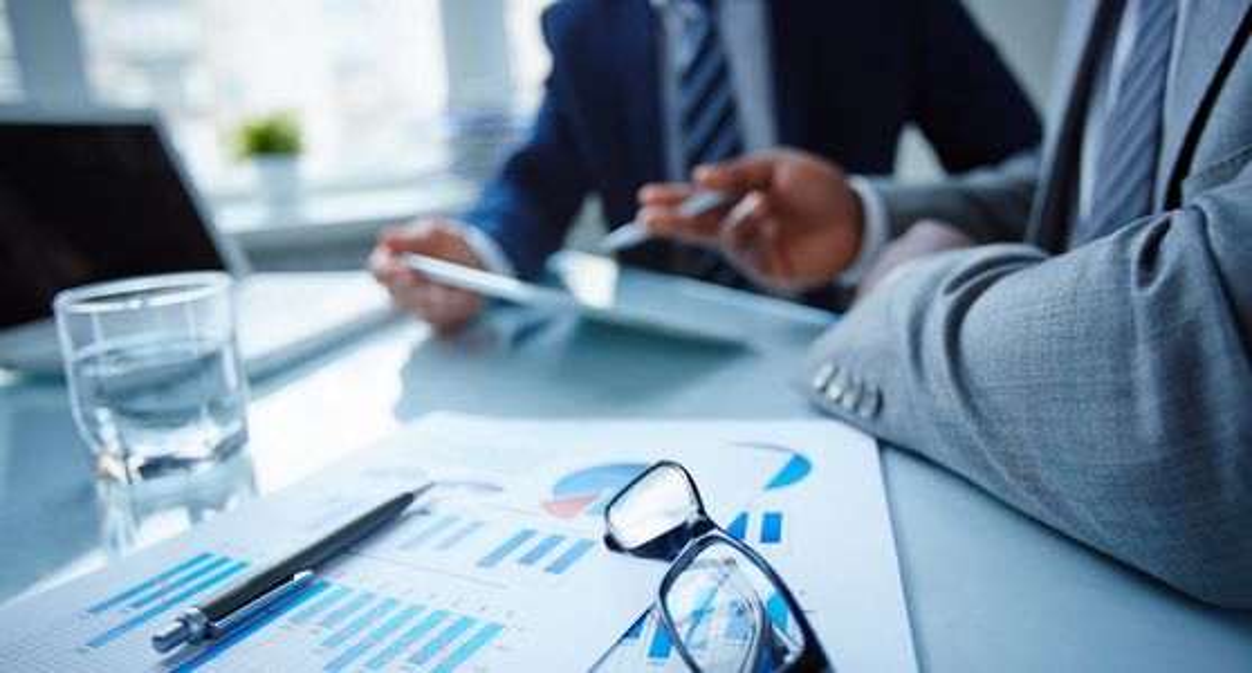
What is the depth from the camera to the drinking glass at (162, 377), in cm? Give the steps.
Opposite edges: (146, 276), (146, 480)
Real span across the view ≈ 12.0 cm
Span in the image = 480 - 276 = 204 px
Focal length ≈ 720 px
Distance = focal length × real span / span in the image = 720 × 12.0 / 204 = 42.4 cm
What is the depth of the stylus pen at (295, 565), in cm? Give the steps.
Opposite edges: (150, 642), (434, 484)
Real span across the view ≈ 12.1 cm
Span in the image = √((434 - 150)² + (642 - 484)²) = 325 px
Distance = focal length × real span / span in the image = 720 × 12.1 / 325 = 26.8 cm
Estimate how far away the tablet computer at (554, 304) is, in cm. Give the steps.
Opposite edges: (401, 262), (744, 345)
Real span across the view ≈ 28.7 cm
Span in the image = √((744 - 401)² + (345 - 262)²) = 353 px
Distance = focal length × real span / span in the image = 720 × 28.7 / 353 = 58.5 cm
